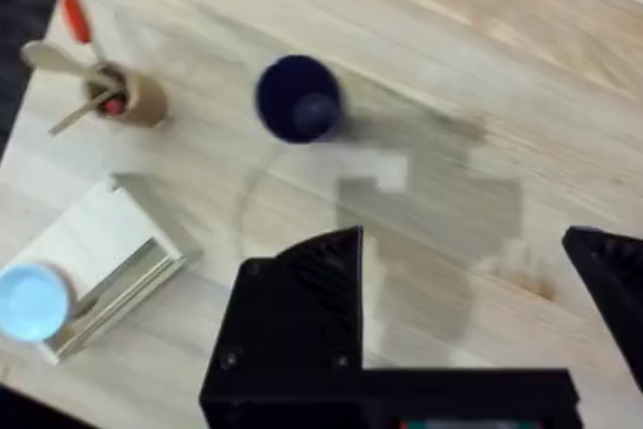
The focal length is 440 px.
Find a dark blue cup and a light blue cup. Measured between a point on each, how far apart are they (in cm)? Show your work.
Dark blue cup: pixel (298, 89), depth ≈ 45.1 cm
Light blue cup: pixel (28, 291), depth ≈ 44.1 cm
Difference in the image plane ≈ 33.7 cm
Depth difference = 45.1 - 44.1 = 1.0 cm
Straight-line distance = √(difference in the image plane² + depth difference²) = √(33.7² + 1.0²) = 33.7 cm
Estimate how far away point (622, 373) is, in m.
0.484
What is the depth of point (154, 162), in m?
0.491
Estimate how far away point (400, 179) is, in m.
0.479
